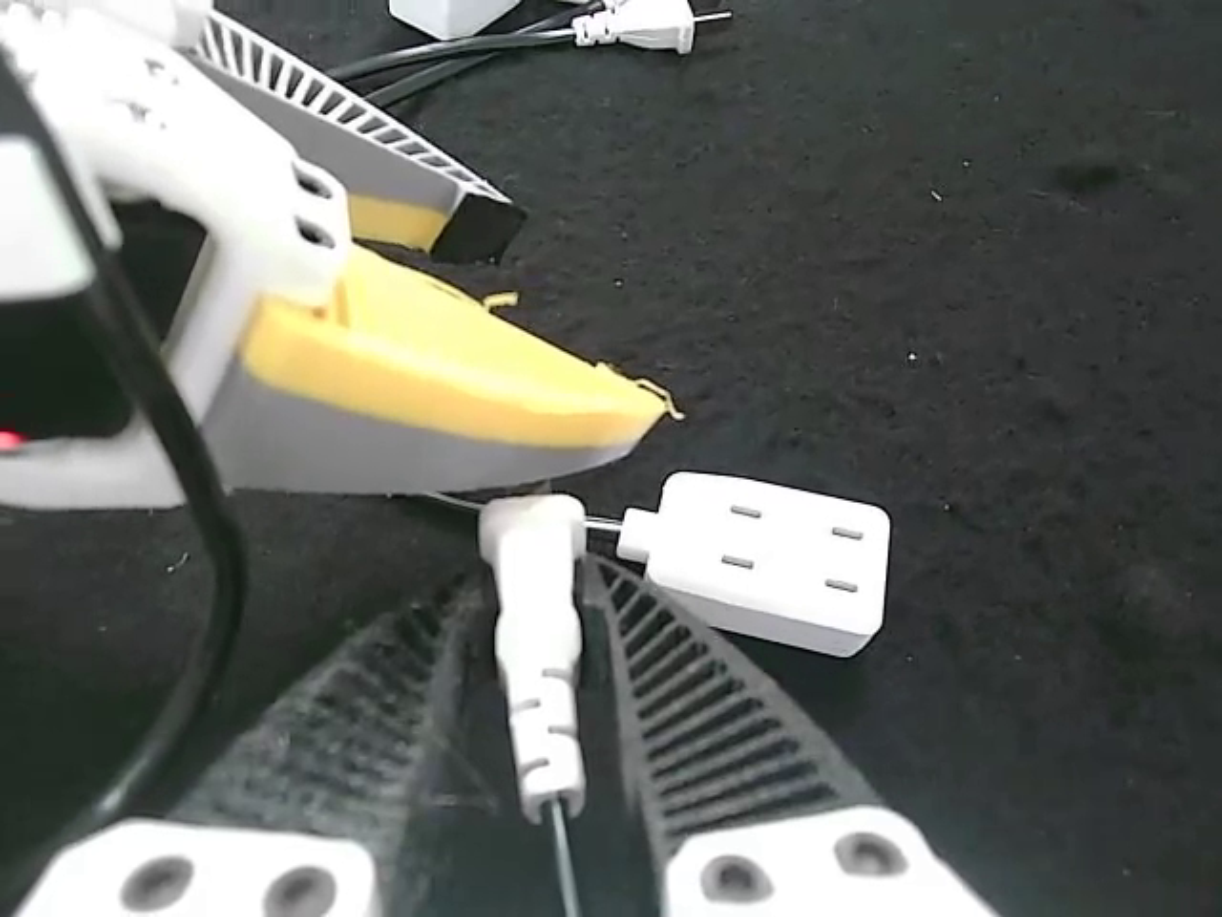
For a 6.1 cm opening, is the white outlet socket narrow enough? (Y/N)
Y
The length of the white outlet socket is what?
5.7 cm
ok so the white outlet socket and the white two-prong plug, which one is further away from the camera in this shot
the white outlet socket
